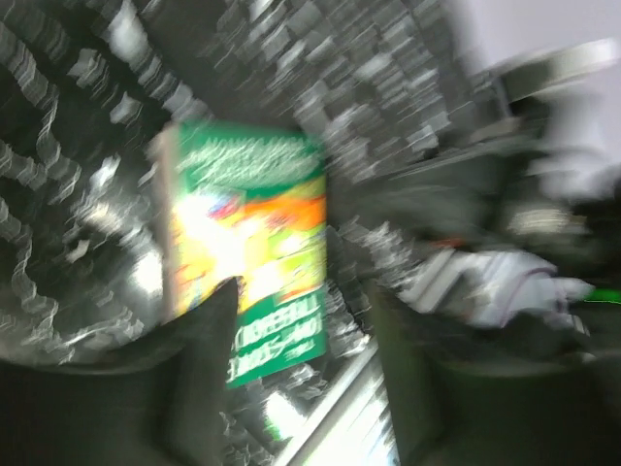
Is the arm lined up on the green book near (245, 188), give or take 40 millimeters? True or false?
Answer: False
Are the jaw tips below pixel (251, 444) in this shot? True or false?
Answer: False
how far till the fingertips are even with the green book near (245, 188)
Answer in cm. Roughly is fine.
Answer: Approx. 13 centimeters
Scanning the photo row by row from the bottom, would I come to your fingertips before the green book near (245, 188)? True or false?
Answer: True
